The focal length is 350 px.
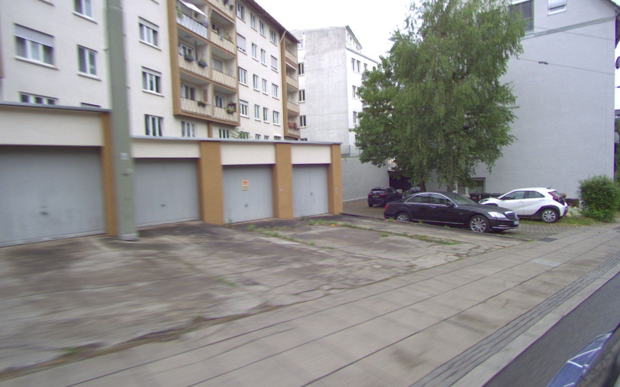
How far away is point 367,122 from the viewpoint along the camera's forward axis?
2262cm

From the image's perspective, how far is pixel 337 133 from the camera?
1853 inches

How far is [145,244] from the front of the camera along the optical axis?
287 inches

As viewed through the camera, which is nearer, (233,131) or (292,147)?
(292,147)

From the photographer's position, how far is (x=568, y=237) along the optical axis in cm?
1064

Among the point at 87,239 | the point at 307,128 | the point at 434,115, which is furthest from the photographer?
the point at 307,128

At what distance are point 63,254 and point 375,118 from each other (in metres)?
19.7

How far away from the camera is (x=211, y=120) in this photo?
2561 cm

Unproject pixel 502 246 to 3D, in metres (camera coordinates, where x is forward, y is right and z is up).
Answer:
(8.67, 4.73, -1.25)

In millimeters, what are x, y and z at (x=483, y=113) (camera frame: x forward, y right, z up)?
(18130, 8969, 3982)

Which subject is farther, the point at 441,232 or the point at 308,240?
the point at 441,232

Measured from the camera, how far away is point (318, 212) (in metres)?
15.9

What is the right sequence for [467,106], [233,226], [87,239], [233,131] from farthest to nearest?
[233,131] > [467,106] > [233,226] > [87,239]

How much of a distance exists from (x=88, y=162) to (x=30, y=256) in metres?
2.93

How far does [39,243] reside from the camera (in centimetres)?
722

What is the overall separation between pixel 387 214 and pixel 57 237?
457 inches

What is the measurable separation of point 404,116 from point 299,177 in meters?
7.53

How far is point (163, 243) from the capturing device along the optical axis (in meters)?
7.70

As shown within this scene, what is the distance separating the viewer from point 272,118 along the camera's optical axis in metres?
35.7

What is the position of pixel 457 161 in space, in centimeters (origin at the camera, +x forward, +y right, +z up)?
(2095, 882, 186)

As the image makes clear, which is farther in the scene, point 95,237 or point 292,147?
point 292,147

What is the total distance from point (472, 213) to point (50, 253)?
1201 centimetres

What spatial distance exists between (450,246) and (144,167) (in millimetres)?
9171
